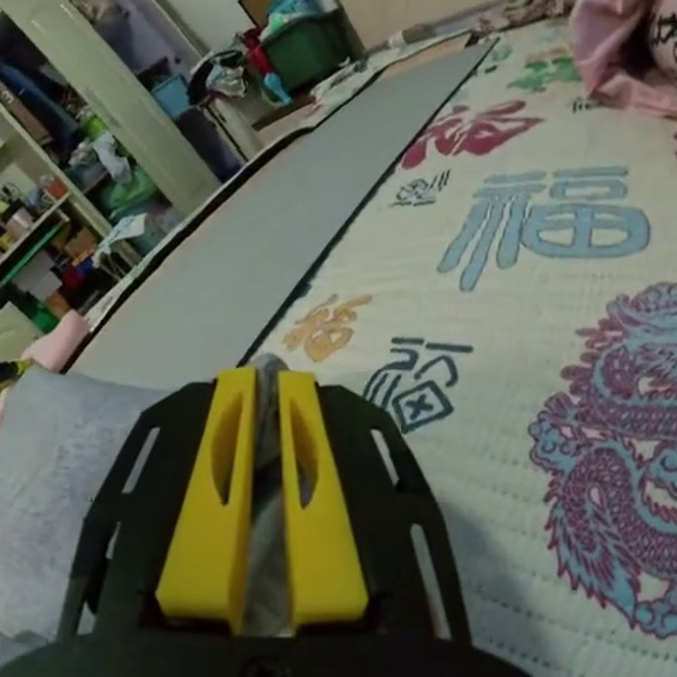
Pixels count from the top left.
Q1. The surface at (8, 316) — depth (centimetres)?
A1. 270.2 centimetres

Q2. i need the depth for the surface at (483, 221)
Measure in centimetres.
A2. 42.7 centimetres

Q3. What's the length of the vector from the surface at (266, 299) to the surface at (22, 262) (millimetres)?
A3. 3662 millimetres

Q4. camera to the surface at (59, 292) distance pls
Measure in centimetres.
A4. 330.6 centimetres

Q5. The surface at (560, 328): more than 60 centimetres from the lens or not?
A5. no

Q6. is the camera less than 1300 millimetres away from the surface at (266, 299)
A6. yes

